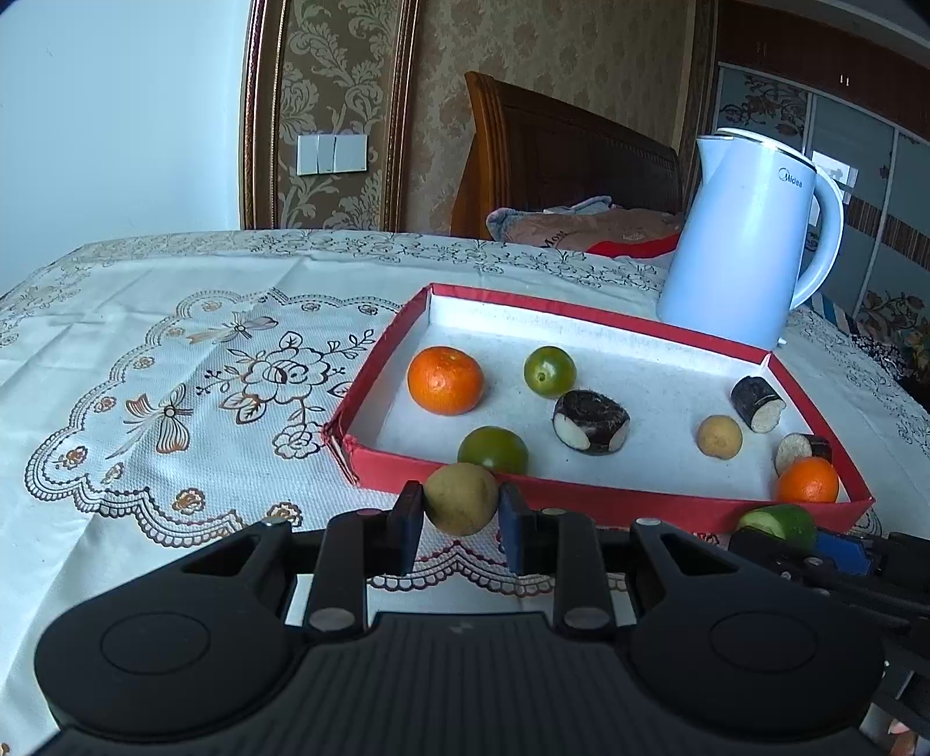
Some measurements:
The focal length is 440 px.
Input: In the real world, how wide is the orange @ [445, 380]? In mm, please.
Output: 44 mm
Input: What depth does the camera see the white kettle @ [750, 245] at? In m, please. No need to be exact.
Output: 0.33 m
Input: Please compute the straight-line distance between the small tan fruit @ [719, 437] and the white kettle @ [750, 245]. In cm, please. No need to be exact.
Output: 23 cm
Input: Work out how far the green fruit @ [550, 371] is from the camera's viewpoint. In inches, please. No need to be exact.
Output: 10 in
